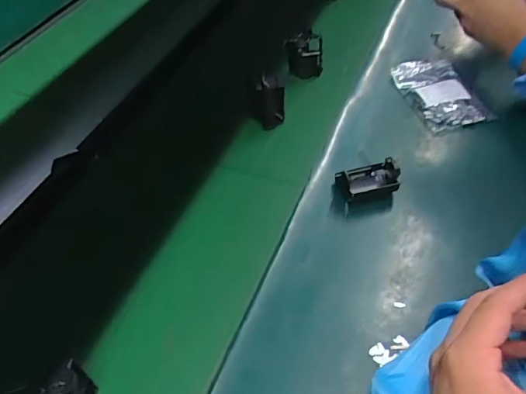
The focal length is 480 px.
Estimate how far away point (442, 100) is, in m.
0.69
